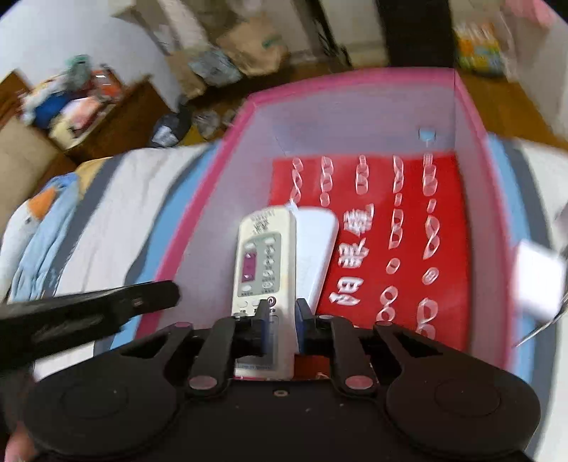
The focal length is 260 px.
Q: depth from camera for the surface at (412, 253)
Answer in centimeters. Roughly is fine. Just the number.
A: 20
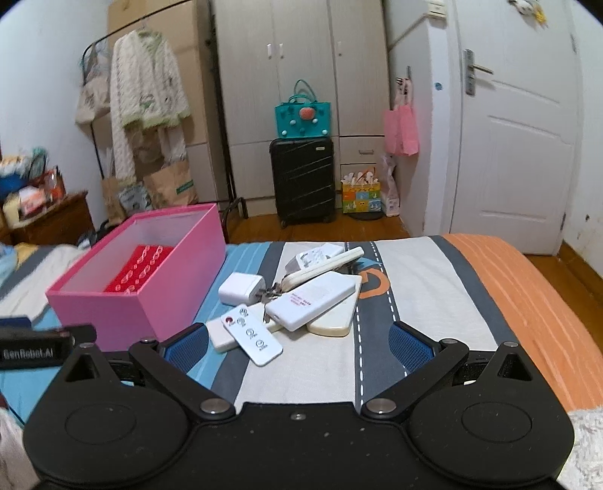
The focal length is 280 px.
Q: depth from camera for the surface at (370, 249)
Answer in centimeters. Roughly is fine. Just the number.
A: 50
